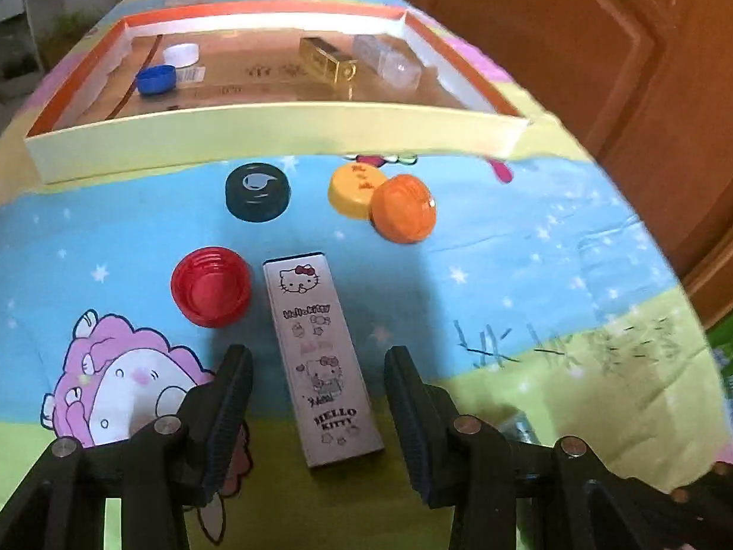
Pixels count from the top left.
Before the grasp: does the yellow cap at (355,181) fit within a 0.4 inches grip aperture? True or false?
=> False.
In this image, which is closer: the white box at (322,368) or the bright cartoon-sheep cloth?
=> white box
For the orange cap at (401,205), is its width over 2 inches? True or false?
=> False.
Grasp planning: width of the white box at (322,368)? Use inches. A rough figure will do.
=> 1
Judging from the image, how far is the yellow cap at (355,181) from the orange cap at (401,205)? Use inches. A rough figure will do.
=> 1
